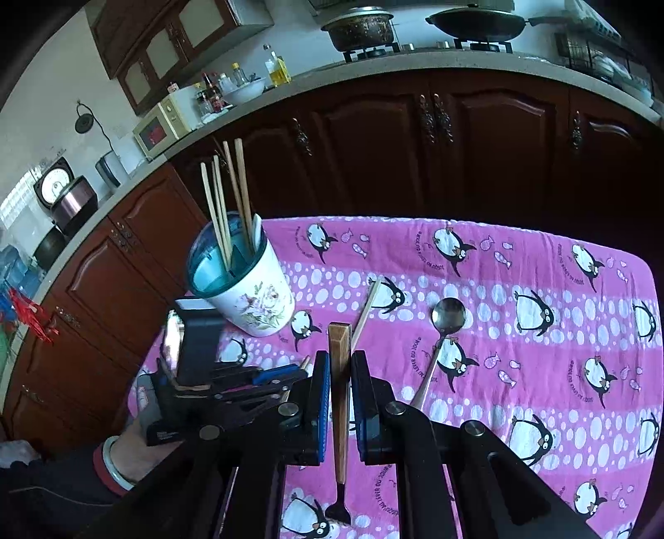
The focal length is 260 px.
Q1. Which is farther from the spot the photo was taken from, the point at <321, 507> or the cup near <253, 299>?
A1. cup near <253, 299>

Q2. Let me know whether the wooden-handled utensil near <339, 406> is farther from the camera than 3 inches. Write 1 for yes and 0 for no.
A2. 1

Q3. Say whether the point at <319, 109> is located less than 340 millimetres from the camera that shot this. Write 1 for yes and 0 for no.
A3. 0

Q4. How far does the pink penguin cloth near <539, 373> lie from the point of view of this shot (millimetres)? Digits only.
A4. 197

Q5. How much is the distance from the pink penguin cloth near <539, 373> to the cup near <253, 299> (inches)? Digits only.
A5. 13

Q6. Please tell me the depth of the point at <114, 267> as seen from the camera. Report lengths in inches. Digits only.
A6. 32

